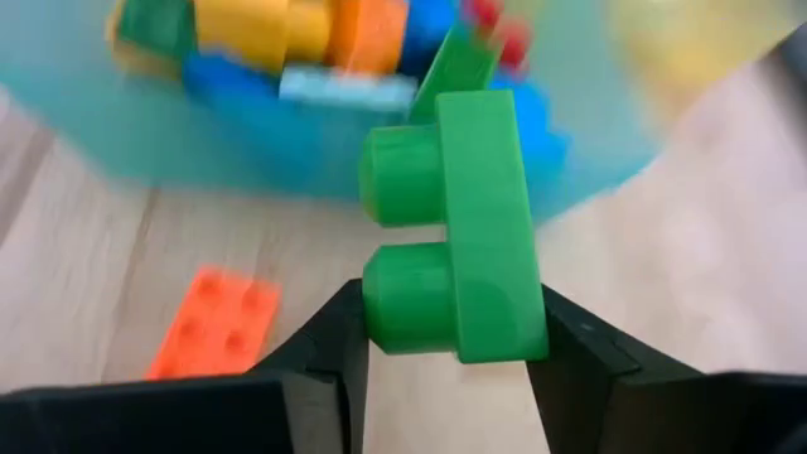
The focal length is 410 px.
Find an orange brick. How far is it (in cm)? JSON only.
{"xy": [371, 19], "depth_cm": 19.5}
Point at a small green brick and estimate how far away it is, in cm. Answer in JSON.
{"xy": [158, 20], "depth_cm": 17.3}
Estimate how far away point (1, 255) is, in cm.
15.2
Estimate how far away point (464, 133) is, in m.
0.090
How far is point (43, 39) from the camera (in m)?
0.148
